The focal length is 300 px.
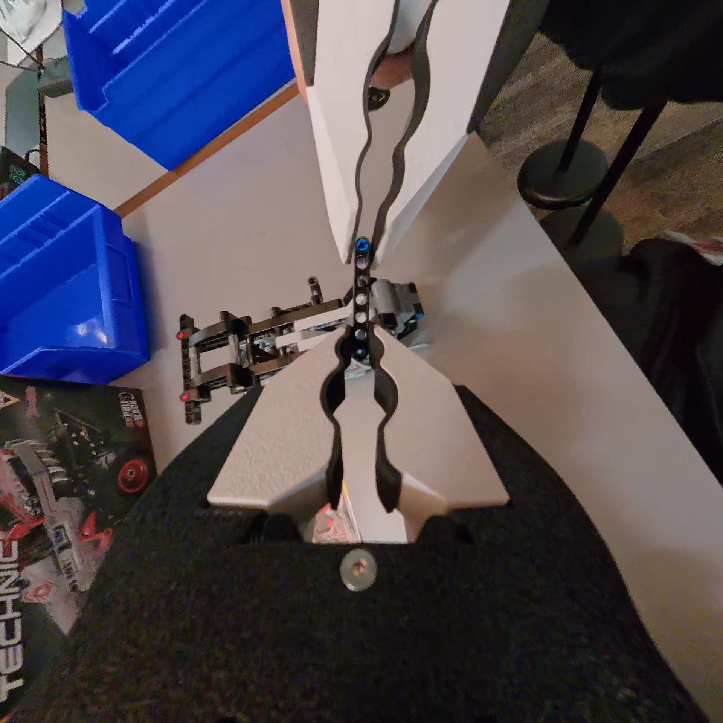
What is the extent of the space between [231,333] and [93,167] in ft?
1.676

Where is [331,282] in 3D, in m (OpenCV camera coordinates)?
(-0.030, -0.080, 0.306)

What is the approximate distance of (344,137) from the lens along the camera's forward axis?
0.380 feet

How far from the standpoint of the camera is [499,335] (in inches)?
9.72

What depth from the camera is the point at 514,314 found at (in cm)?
24.7

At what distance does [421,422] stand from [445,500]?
2.3 centimetres

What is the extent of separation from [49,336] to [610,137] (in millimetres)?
1511

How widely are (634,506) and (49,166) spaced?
0.900m

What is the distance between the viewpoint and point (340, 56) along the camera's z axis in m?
0.105

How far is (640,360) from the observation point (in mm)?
272

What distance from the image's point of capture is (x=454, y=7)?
0.103 m

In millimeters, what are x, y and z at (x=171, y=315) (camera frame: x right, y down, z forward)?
(-228, -55, 365)

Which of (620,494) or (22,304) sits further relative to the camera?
(22,304)

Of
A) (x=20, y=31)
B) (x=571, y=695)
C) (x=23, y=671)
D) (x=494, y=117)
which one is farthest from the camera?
(x=494, y=117)

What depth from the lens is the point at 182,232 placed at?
0.388 meters

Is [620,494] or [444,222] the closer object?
[620,494]

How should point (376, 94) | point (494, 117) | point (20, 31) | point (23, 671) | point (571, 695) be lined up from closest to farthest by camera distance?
point (571, 695), point (23, 671), point (376, 94), point (20, 31), point (494, 117)

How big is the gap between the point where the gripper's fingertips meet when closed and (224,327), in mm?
115

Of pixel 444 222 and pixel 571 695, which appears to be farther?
pixel 444 222

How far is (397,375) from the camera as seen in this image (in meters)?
0.101

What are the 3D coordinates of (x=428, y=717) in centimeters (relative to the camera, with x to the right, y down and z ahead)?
(0.8, 4.3, 3.7)

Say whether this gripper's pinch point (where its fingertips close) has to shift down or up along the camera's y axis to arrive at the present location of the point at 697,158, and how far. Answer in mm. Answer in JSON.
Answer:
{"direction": "up", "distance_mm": 572}

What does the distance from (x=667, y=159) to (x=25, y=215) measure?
147.3 centimetres

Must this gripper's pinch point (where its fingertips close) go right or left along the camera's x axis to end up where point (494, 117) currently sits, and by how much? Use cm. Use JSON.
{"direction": "right", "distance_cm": 48.1}

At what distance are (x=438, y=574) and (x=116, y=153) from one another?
0.676 m

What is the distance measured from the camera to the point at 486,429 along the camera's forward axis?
82 millimetres

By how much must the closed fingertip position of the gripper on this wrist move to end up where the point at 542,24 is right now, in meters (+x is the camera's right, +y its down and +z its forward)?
(0.107, -0.186, 0.027)
